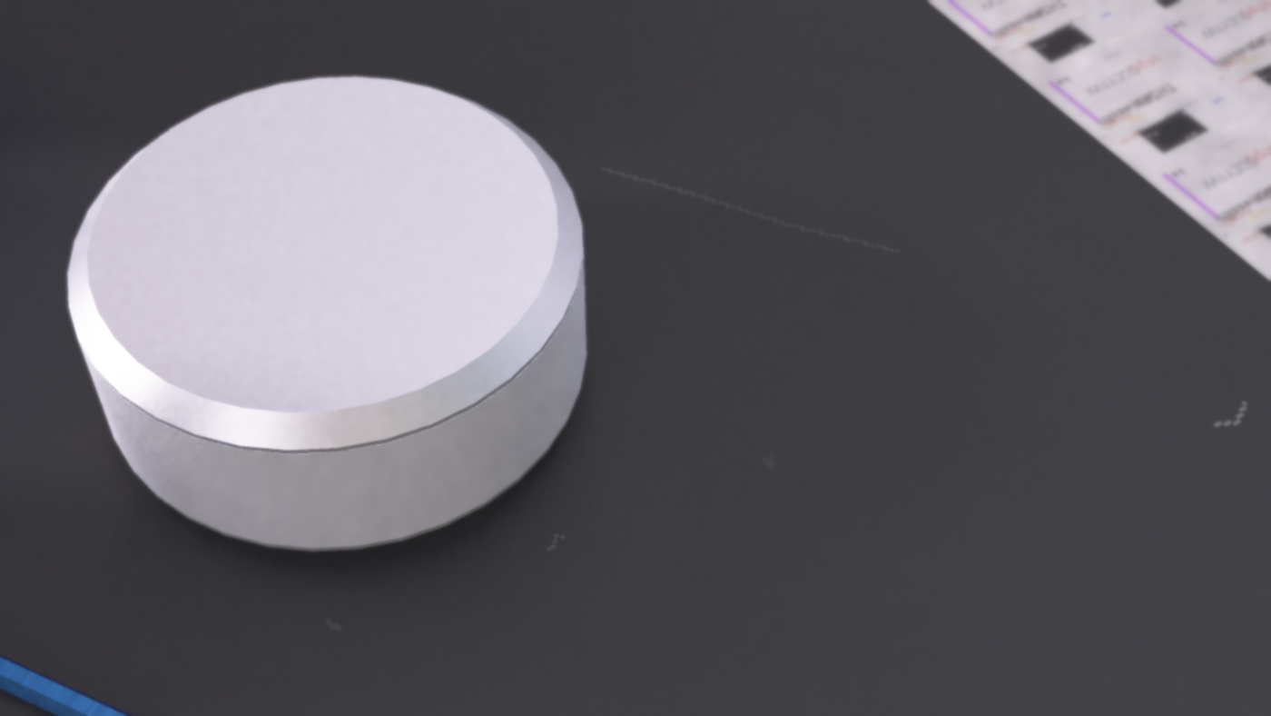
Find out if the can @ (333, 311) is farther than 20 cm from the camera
yes
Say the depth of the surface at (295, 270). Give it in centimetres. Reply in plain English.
The distance from the camera to the surface at (295, 270) is 28.2 cm.
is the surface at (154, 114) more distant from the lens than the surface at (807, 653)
yes
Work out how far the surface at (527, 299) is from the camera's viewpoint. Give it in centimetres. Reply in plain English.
The surface at (527, 299) has a depth from the camera of 27.8 cm.
